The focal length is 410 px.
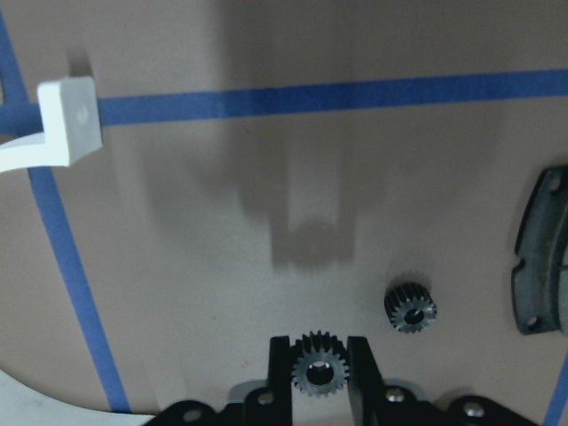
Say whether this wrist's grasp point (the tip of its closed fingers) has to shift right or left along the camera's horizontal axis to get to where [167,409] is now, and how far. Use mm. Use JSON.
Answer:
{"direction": "left", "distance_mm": 43}

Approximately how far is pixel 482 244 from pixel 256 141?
111mm

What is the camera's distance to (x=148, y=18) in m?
0.14

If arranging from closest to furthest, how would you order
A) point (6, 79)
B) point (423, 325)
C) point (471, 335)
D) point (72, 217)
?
point (6, 79)
point (72, 217)
point (423, 325)
point (471, 335)

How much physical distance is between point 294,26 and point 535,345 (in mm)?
199

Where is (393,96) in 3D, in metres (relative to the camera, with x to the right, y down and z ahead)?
(0.040, -0.044, 0.153)

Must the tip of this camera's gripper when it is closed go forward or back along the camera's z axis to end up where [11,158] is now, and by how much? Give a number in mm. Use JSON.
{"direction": "back", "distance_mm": 33}

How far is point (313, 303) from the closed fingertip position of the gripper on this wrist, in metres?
0.04

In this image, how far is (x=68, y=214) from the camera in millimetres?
167

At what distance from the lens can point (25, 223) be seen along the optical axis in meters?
0.17

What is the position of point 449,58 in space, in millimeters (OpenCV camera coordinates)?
(59, -56, 148)

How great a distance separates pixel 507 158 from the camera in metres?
0.17

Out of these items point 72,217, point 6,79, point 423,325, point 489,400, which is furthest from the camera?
point 423,325

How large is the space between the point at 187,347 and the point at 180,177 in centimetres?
8.9

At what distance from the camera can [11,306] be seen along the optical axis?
0.609 feet

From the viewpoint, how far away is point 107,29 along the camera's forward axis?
0.14 meters

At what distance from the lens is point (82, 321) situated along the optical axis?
7.53 inches

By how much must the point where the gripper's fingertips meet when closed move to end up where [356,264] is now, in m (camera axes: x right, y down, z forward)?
(0.019, -0.035, 0.026)

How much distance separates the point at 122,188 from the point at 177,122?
36 mm

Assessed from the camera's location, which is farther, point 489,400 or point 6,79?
point 6,79

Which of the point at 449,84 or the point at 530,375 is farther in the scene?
the point at 530,375

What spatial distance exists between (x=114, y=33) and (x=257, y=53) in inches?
1.91

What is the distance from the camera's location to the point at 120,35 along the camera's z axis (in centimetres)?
13.9

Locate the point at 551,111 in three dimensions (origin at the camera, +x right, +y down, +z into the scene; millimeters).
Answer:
(103, -40, 159)

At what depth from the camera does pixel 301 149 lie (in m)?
0.16

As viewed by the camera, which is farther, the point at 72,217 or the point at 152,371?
the point at 152,371

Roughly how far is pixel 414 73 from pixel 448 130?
2.7 cm
